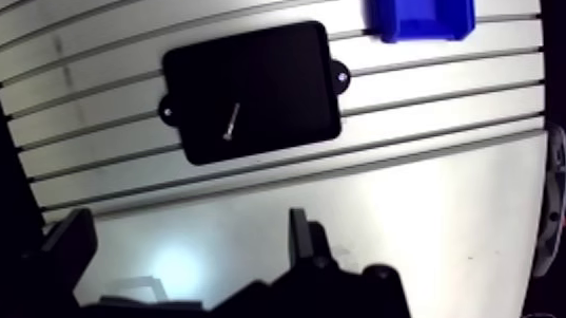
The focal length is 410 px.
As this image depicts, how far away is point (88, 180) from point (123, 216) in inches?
2.88

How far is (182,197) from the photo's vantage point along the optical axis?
543 millimetres

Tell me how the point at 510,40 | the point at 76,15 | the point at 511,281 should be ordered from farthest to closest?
1. the point at 511,281
2. the point at 510,40
3. the point at 76,15

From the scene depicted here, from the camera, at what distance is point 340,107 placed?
514 millimetres

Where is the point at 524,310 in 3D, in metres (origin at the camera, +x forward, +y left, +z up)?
(1.945, -1.433, -0.866)

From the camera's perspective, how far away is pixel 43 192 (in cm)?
52.5

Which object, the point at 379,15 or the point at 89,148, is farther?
the point at 89,148

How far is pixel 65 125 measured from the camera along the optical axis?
1.621 ft

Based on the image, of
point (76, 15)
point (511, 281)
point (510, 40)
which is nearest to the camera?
point (76, 15)

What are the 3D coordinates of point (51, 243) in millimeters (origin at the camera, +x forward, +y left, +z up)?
(127, 84, -30)

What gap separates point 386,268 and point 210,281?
0.503m

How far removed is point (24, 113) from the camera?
48.8 cm

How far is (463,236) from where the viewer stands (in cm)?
58.3

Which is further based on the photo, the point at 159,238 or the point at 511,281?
the point at 511,281

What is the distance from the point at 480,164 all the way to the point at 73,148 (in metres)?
0.581

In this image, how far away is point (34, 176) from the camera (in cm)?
51.8

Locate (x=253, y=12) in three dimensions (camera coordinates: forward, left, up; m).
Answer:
(0.470, 0.035, 0.179)

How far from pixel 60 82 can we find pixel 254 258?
1.200ft

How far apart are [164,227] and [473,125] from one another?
1.527 ft

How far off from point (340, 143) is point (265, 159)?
0.335 feet

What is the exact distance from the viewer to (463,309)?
25.07 inches

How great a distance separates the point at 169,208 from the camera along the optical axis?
53.6cm
